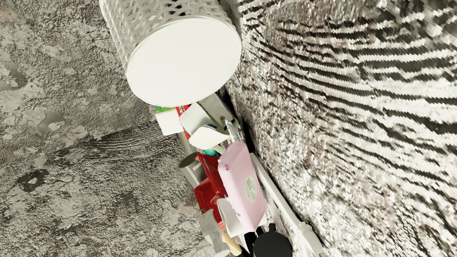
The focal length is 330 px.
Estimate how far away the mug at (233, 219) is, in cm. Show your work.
Edges: (221, 217), (266, 217)
Physical size ≈ 10.9 cm
Size in the image = 266 - 221 = 45 px
Distance = focal length × physical size / size in the image = 330 × 10.9 / 45 = 79.9 cm
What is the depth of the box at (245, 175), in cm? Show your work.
Edges: (225, 120), (260, 223)
Physical size ≈ 21.6 cm
Size in the image = √((260 - 225)² + (223 - 120)²) = 109 px
Distance = focal length × physical size / size in the image = 330 × 21.6 / 109 = 65.4 cm
